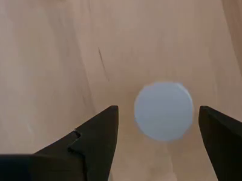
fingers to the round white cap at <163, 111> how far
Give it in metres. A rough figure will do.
0.02
